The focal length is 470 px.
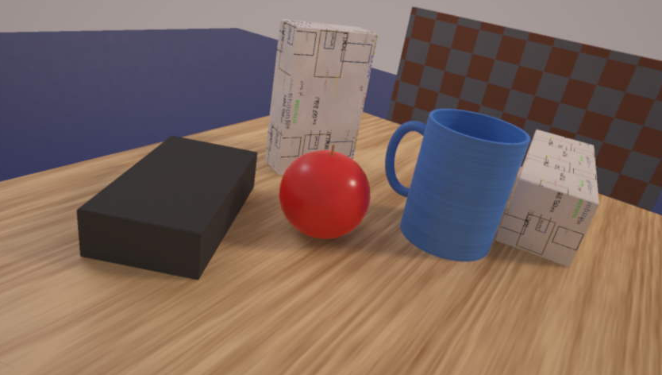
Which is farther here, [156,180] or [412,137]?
[412,137]

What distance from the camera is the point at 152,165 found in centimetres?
40.4

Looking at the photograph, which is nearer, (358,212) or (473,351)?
(473,351)

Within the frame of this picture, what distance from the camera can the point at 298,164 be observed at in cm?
39.6

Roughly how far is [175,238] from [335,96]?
255 millimetres

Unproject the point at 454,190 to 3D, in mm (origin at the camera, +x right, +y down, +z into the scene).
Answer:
(105, 2, 397)

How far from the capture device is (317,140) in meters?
0.528

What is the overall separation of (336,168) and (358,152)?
24.5 centimetres

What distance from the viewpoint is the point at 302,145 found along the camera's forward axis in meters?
0.521

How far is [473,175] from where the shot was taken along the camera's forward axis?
388 millimetres

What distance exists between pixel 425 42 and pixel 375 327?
80.7 centimetres

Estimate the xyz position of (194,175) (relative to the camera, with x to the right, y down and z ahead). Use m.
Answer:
(-0.117, -0.011, 0.401)

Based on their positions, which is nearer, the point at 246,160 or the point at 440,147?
the point at 440,147

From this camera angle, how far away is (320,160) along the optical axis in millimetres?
393

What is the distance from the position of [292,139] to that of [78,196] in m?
0.213

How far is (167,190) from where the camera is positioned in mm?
370

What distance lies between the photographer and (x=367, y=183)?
0.404 meters
